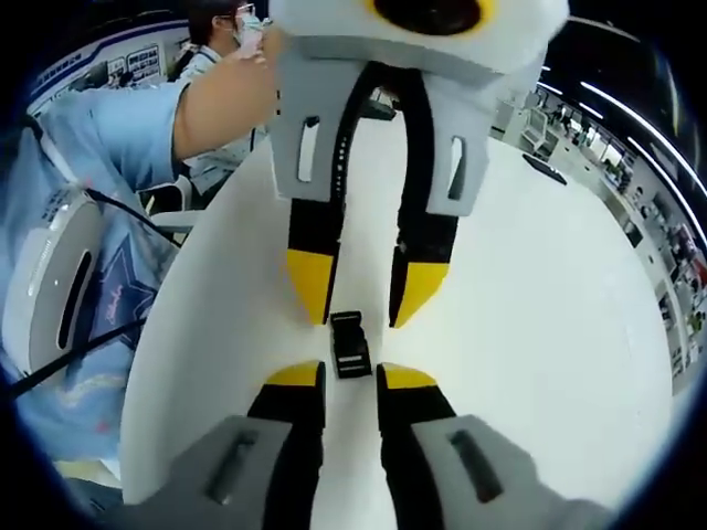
Q: distance camera the buckle
A) 5 inches
B) 17 inches
C) 9 inches
D) 3 inches
A: A)
Q: Is the buckle's width under 0.3 inches?
A) No
B) Yes
A: A)
